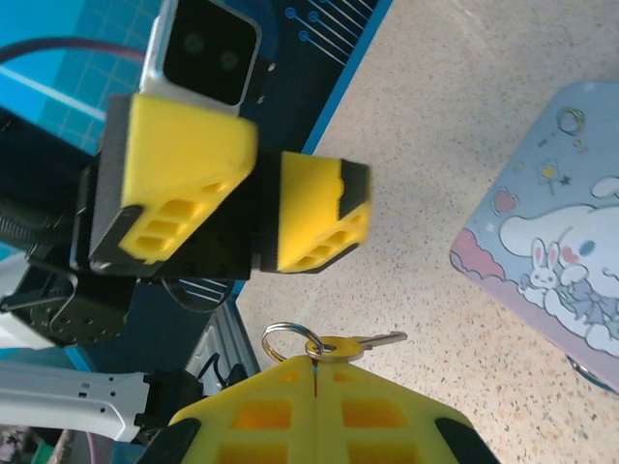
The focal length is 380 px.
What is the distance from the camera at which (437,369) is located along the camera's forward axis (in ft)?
1.008

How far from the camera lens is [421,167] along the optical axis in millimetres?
417

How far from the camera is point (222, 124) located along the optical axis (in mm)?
104

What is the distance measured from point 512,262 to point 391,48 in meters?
0.477

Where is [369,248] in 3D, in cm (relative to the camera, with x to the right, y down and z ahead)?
(6.8, 1.5, 44.0)

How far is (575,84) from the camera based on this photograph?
0.700 feet

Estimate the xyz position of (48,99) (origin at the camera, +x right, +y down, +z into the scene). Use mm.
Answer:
(-405, -212, 578)

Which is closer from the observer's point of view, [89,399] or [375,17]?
[89,399]

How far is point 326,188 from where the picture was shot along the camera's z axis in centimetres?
15.3

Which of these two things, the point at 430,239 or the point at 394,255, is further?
the point at 394,255

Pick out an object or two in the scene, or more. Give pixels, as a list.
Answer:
- split ring (286, 341)
- key (363, 342)

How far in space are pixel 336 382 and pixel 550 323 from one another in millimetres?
151

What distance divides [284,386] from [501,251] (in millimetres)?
182

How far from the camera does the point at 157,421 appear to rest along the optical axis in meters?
0.423

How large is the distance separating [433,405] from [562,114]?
8.46 inches

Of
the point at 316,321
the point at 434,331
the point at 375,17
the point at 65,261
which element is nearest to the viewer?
the point at 65,261

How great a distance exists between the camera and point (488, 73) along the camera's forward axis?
1.255 feet

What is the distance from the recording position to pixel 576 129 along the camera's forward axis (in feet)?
0.668
